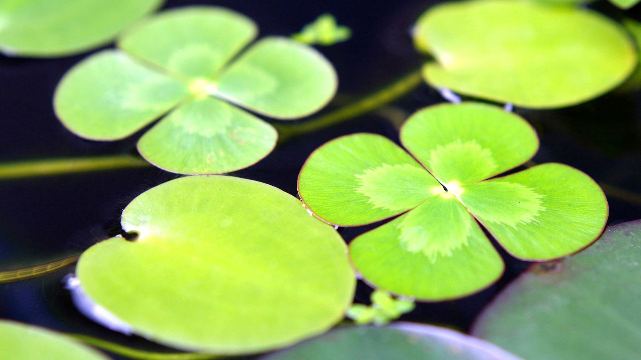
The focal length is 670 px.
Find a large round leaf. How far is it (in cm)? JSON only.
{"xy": [221, 268], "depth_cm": 14.0}
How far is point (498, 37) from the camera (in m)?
0.20
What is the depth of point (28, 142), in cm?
17.7
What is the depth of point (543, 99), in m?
0.18
